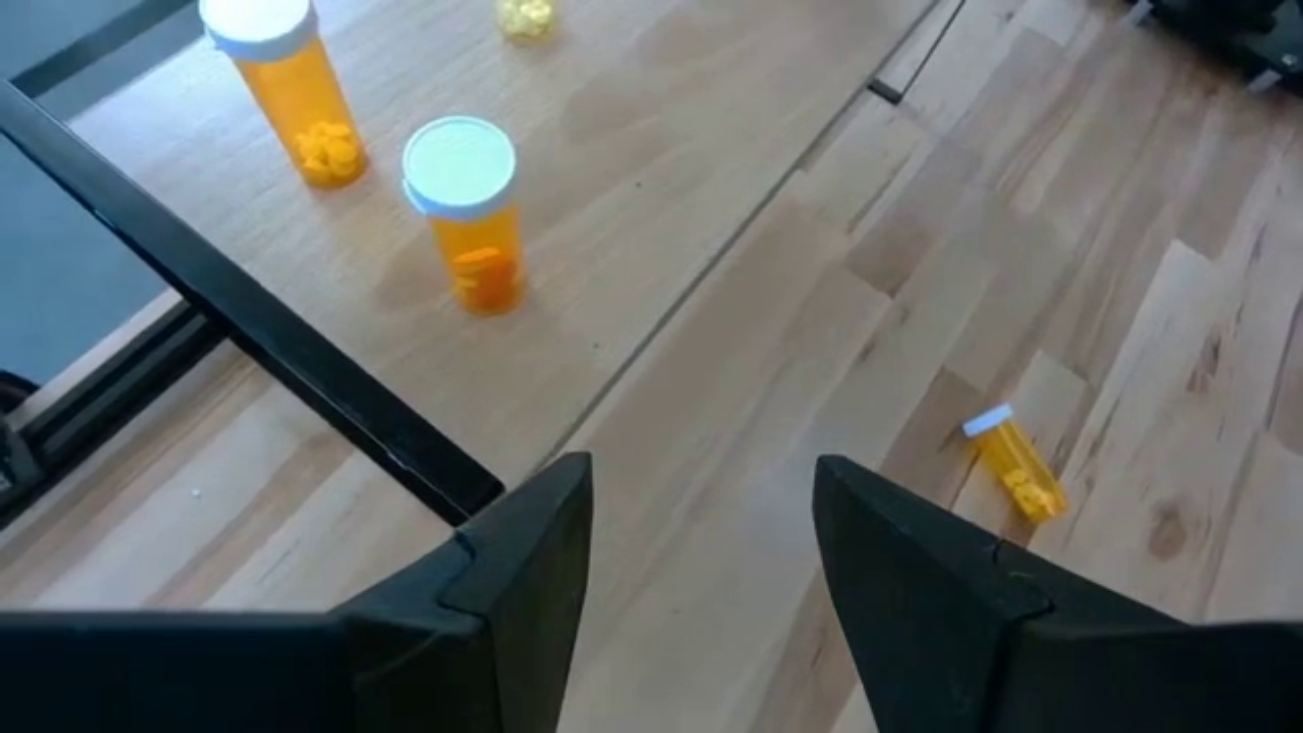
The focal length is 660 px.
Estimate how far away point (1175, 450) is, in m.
0.383
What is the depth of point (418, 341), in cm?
20.1
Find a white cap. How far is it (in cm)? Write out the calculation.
Position in the image: (459, 153)
Edges: (404, 167), (514, 167)
Size in pixels = 514 - 404 = 110 px
Real size ≈ 2.5 cm
Depth = focal length * real size / size in pixels = 660 * 2.5 / 110 = 15.0 cm
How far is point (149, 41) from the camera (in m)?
1.388
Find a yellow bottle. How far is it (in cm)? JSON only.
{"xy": [259, 29], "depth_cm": 16.2}
